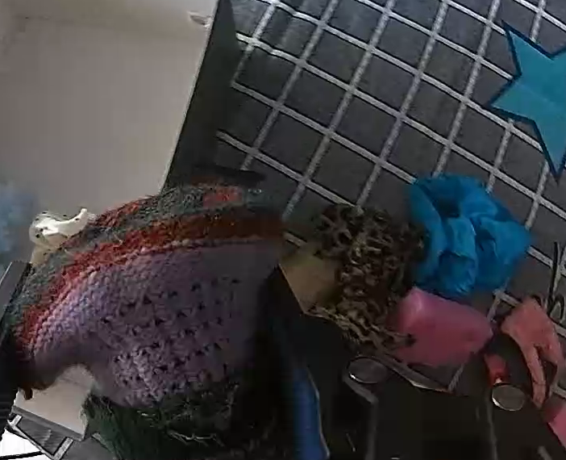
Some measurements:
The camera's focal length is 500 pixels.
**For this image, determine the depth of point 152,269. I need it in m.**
approximately 0.089 metres

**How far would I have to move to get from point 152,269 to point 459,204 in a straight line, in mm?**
approximately 268 millimetres

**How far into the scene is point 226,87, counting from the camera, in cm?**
approximately 34.3 centimetres

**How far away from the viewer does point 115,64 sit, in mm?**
approximately 351 millimetres

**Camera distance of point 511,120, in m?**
approximately 0.357 metres

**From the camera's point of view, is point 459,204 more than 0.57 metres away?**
no

